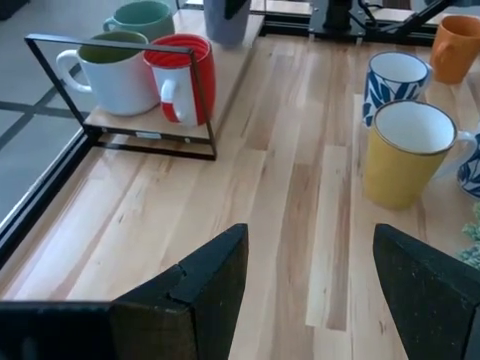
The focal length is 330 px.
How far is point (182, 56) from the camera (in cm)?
38.7
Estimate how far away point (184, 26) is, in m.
0.686
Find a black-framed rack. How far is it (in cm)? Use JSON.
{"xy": [96, 130], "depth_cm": 49.3}
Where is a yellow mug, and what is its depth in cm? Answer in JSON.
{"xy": [414, 135], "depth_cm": 40.7}
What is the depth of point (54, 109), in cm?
188.5
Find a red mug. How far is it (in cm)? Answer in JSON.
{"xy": [185, 106], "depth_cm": 41.7}
